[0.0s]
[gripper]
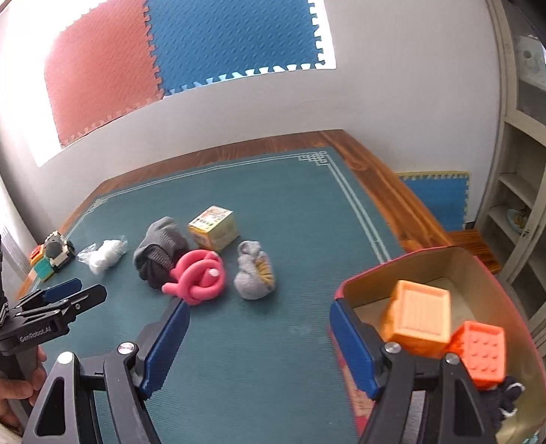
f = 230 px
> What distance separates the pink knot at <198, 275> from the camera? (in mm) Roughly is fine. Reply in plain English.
The distance from the camera to the pink knot at <198, 275> comes out to 252 millimeters.
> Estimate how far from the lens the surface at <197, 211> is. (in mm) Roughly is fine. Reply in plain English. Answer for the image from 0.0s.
The estimated depth of the surface at <197, 211> from the camera is 427 millimeters.
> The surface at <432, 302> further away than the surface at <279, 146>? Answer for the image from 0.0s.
No
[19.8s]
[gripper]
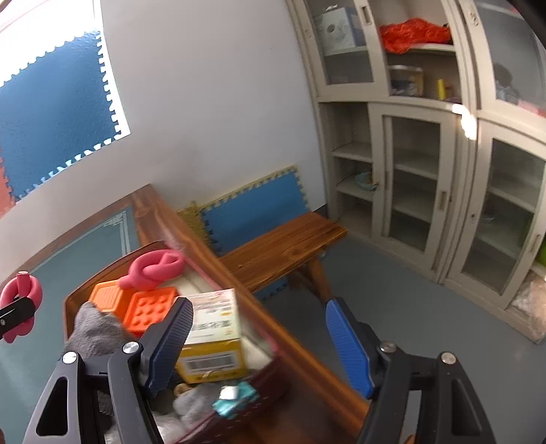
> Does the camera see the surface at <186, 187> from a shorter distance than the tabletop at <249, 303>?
No
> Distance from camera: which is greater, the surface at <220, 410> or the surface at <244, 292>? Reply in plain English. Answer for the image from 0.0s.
Of the surface at <220, 410> and the surface at <244, 292>, the more distant from the viewpoint is the surface at <244, 292>.
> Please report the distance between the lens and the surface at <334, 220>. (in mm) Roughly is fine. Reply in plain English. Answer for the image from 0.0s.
Looking through the camera, the surface at <334, 220> is about 347 millimeters away.
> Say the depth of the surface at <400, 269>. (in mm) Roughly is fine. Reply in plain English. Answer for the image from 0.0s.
Measured from the camera, the surface at <400, 269> is 200 millimeters away.
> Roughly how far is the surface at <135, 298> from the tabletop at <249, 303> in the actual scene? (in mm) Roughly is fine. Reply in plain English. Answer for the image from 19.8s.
The straight-line distance between the surface at <135, 298> and the tabletop at <249, 303> is 125 millimeters.
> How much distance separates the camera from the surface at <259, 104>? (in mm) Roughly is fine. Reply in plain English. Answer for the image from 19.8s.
The scene depth at the surface at <259, 104> is 1002 millimeters.
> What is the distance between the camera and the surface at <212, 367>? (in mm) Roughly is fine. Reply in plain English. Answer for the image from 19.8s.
The distance from the camera to the surface at <212, 367> is 114 millimeters.
